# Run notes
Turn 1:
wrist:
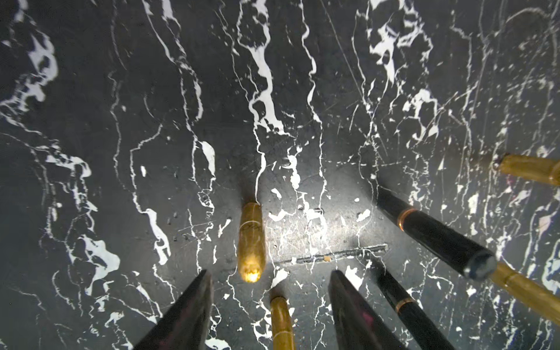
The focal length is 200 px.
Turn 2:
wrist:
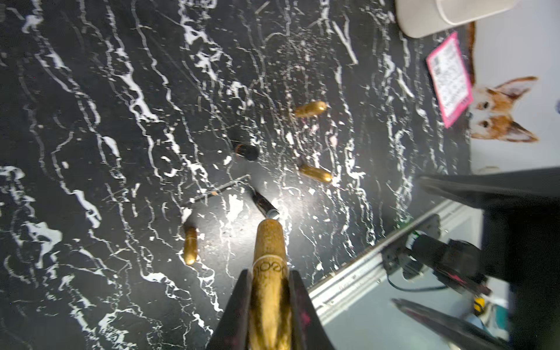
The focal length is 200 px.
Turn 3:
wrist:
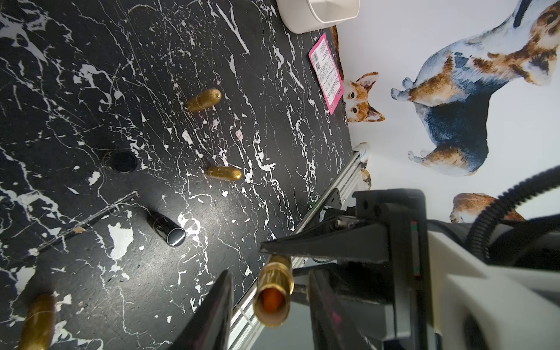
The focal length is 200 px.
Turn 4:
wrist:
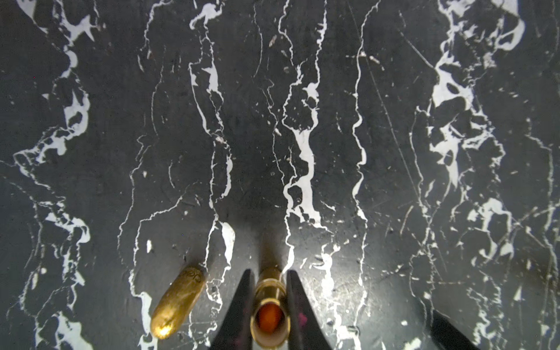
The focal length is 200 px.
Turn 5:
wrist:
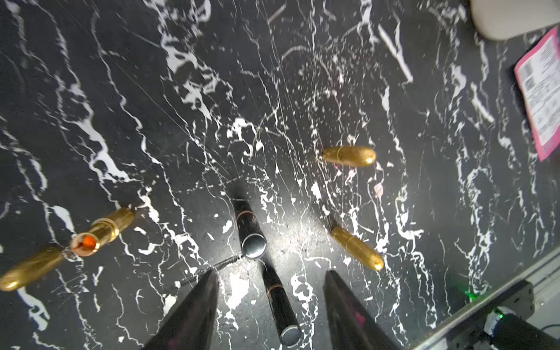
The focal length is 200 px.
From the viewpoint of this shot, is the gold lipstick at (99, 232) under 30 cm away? yes
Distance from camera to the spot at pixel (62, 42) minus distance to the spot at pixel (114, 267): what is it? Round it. -3 cm
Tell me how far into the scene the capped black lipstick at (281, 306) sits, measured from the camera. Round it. 18 cm
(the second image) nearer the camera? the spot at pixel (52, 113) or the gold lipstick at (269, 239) the gold lipstick at (269, 239)
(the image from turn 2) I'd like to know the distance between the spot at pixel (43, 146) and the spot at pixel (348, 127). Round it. 44 cm
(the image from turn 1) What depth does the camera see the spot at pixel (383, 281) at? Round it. 20 cm
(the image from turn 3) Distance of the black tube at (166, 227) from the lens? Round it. 21 cm
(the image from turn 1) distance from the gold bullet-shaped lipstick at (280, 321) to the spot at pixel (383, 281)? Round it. 11 cm
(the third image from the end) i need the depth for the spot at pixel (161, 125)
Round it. 26 cm
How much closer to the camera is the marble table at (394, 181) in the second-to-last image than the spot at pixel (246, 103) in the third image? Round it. 22 cm
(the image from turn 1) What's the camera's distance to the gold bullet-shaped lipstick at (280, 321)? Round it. 18 cm
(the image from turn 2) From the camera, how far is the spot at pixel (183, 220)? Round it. 30 cm
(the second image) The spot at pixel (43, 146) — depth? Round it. 23 cm
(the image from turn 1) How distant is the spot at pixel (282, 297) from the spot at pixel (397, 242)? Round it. 13 cm
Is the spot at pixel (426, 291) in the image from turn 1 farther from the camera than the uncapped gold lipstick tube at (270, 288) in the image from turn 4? yes
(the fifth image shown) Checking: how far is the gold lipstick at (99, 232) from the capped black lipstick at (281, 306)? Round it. 16 cm
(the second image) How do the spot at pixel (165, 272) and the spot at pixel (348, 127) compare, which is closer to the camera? the spot at pixel (165, 272)
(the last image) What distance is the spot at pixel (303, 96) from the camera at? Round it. 22 cm
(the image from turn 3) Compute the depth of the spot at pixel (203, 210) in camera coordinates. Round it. 31 cm
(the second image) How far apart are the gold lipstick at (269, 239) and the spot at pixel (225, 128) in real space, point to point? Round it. 21 cm
